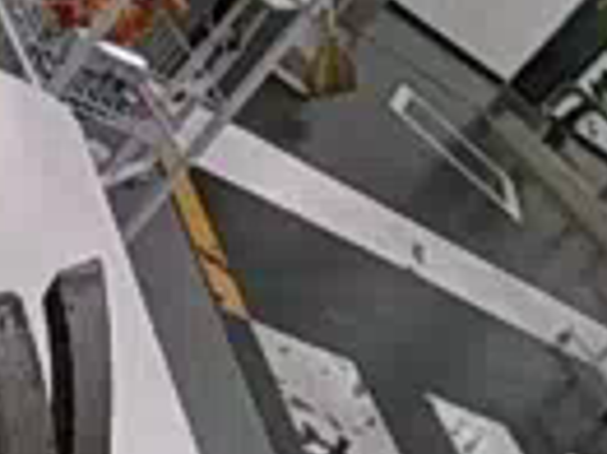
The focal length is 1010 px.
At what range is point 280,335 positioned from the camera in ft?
9.182

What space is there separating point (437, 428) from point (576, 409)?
50.10 inches

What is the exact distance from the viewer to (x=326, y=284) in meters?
3.339

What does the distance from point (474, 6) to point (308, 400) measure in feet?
18.091

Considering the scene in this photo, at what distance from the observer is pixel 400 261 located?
161.50 inches

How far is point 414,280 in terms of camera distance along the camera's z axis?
4.005 m

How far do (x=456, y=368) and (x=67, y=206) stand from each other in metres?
2.868

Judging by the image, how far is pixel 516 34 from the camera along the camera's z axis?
7.668 metres

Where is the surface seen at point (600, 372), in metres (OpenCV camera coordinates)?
(1.305, 0.653, 4.800)

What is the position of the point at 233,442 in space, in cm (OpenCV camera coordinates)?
(-15.8, 46.9, 221.4)

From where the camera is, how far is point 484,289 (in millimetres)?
4629

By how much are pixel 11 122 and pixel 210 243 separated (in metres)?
2.079

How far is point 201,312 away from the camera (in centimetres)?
257.2

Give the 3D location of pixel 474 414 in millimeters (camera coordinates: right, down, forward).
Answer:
(528, 596, 3345)

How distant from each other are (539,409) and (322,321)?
3.832 ft

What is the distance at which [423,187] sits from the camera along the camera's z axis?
5366mm

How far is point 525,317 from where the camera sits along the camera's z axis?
186.15 inches
